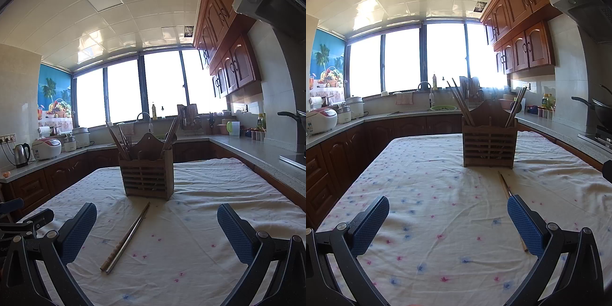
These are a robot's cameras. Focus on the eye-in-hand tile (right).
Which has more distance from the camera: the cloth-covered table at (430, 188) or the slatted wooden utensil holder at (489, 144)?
That would be the slatted wooden utensil holder.
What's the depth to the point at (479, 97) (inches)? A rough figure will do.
69 in, roughly.
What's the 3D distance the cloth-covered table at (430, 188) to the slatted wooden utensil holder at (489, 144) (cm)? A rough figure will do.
Straight line: 19 cm.
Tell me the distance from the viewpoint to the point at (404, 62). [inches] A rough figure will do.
I'd estimate 71 in.
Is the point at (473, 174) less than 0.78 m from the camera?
yes
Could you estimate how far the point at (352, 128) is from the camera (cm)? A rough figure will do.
111 cm, roughly.
